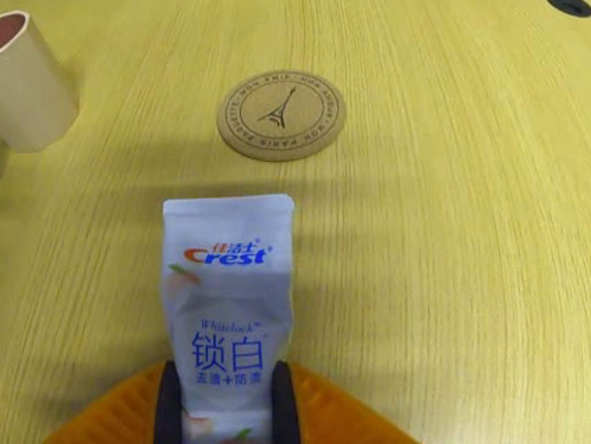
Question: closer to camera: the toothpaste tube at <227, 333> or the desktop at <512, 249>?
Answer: It looks like the toothpaste tube is nearer.

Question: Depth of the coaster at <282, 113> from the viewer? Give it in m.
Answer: I'd say 0.317m.

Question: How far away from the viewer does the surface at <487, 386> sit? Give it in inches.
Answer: 8.2in or so.

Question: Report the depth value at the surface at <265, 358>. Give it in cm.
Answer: The camera is 13.3cm from the surface at <265, 358>.

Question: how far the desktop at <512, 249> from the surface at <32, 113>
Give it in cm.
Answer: Just about 35.0cm.

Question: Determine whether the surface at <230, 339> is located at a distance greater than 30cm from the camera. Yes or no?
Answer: No.

